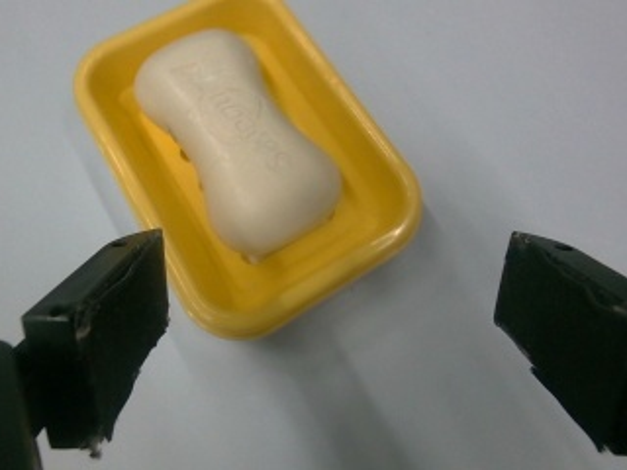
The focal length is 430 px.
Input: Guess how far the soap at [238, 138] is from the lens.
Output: Around 15.0 centimeters.
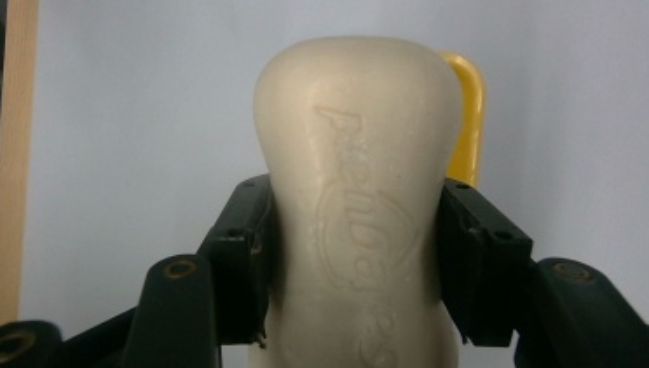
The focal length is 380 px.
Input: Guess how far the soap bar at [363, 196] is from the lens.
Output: Around 7.2 centimeters.
